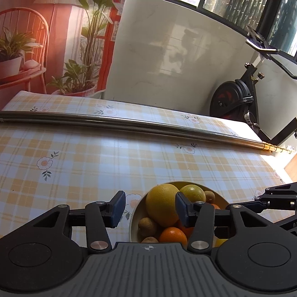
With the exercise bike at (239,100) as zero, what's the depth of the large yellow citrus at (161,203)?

-0.909 meters

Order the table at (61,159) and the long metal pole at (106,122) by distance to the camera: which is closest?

The table

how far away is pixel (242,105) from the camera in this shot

1.116 meters

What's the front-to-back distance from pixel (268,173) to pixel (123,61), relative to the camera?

0.822 meters

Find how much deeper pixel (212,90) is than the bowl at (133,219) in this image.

1.337 meters

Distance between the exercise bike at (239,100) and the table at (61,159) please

1.254 meters

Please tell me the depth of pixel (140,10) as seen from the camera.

0.977 meters

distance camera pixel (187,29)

1.130 meters

